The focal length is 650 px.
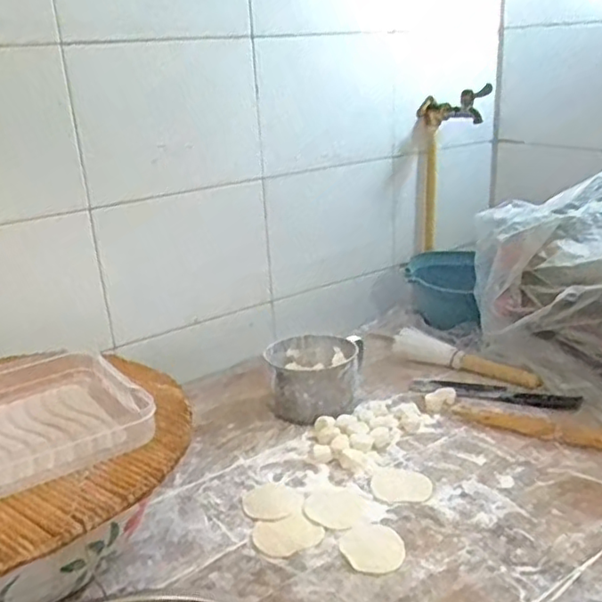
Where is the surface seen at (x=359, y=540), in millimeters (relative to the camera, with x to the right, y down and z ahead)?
(64, 265, 713)

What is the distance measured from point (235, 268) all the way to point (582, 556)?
30.80 inches

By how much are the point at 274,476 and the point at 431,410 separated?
0.269 meters

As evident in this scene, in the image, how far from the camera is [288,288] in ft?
4.198

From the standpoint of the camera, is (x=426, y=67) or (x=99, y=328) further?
(x=426, y=67)

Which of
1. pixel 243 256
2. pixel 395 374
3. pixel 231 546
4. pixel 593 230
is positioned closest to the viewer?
pixel 231 546

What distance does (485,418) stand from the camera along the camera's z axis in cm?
92.6

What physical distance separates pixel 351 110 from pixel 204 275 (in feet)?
1.433

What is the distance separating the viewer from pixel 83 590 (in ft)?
2.107

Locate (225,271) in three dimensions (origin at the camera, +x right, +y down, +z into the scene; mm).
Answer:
(-145, -57, 1241)

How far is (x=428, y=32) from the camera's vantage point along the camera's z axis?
142.7 centimetres

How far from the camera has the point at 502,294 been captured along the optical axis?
3.315ft

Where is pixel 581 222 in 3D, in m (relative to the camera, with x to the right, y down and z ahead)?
(0.426, -0.120, 0.982)

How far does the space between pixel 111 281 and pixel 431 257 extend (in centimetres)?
61.8

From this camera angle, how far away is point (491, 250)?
1.031 metres

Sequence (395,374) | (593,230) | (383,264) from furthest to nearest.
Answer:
(383,264), (395,374), (593,230)

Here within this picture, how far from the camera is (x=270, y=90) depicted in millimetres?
1195

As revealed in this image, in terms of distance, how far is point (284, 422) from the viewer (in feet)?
3.100

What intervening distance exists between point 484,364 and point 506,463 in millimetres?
233

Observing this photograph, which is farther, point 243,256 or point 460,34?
point 460,34

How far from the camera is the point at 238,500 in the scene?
2.573 ft

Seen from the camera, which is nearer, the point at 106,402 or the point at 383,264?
the point at 106,402

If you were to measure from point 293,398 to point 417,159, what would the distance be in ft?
2.210
